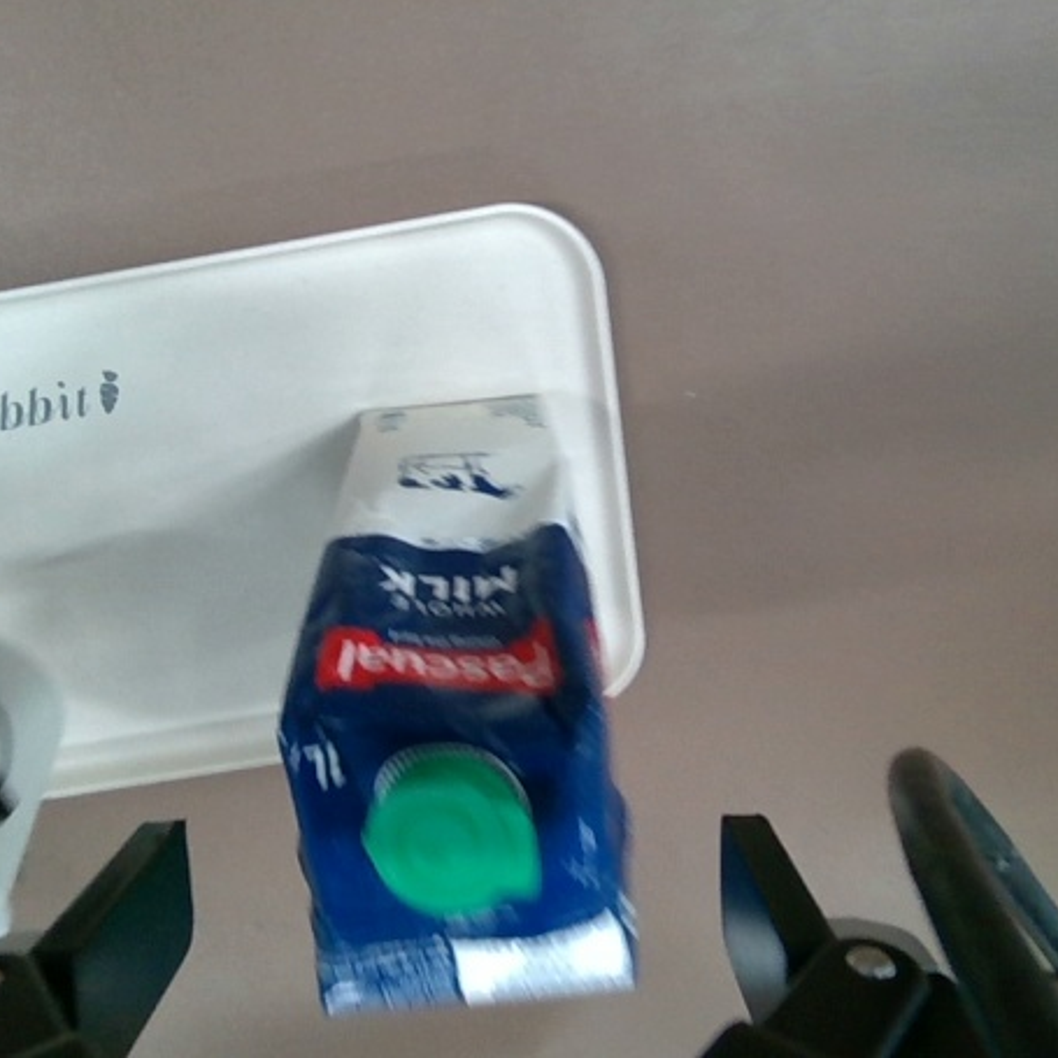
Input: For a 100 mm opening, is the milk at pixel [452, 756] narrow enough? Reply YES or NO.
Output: YES
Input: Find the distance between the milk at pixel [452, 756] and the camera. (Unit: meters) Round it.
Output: ~0.18 m
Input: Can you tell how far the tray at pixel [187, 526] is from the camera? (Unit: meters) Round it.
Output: ~0.37 m
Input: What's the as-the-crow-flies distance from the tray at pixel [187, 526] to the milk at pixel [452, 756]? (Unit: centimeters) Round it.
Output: ~23 cm
